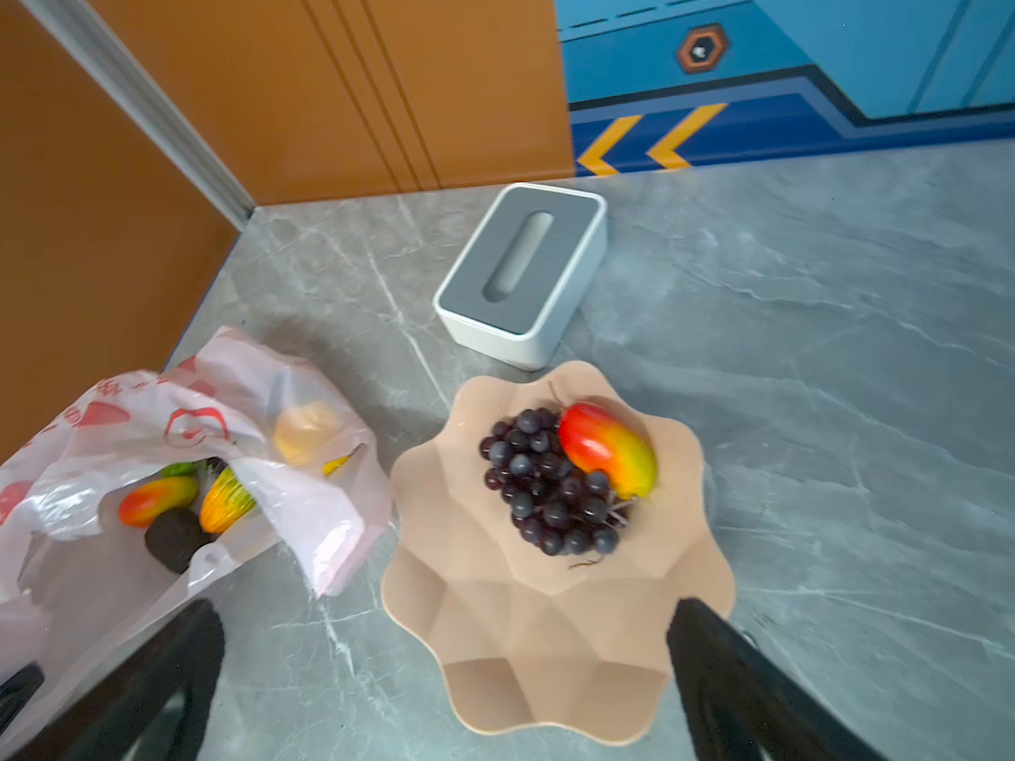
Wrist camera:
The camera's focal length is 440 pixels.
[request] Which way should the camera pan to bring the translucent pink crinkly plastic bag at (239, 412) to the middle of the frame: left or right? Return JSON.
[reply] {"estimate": "left"}
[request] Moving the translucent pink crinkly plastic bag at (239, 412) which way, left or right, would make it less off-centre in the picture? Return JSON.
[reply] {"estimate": "right"}
